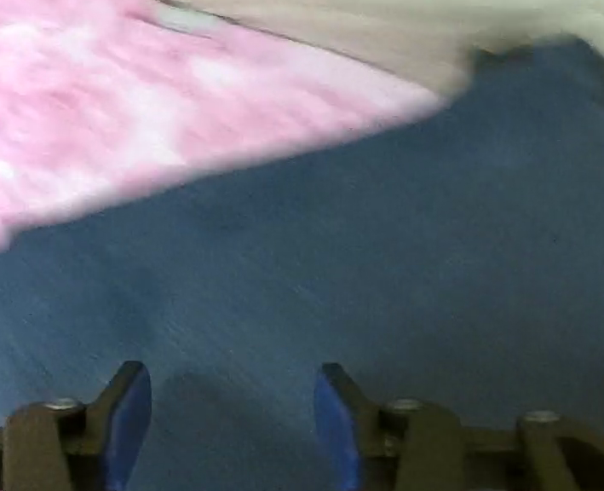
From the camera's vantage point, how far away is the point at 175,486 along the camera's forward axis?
163mm

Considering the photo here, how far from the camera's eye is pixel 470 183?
0.23m

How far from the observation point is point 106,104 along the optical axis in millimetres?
358

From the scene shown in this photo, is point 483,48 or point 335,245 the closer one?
point 335,245

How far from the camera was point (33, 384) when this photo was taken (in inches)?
6.62

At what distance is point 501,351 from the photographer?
0.20 metres

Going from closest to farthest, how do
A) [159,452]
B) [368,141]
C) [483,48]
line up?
[159,452] < [368,141] < [483,48]

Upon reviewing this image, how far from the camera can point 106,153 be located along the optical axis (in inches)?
13.58

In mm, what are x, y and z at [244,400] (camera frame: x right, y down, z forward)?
(-16, 44, 177)

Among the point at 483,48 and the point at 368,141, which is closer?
the point at 368,141

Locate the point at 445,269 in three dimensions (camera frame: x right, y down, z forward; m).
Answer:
(0.048, 0.008, 0.210)

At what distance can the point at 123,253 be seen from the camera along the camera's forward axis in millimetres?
186

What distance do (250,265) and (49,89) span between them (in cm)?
23.9

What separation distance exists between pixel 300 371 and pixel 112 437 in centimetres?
9.2

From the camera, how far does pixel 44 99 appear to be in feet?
1.17

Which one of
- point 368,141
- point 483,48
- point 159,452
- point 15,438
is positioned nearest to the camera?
point 15,438

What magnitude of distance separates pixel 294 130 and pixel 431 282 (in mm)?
179

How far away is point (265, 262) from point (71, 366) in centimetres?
6.6

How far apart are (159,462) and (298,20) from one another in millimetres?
280

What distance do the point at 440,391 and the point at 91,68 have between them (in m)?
0.29

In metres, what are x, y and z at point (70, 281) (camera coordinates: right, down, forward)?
(-0.069, 0.011, 0.180)

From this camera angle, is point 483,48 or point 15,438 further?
point 483,48

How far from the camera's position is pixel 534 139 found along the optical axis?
0.806 ft
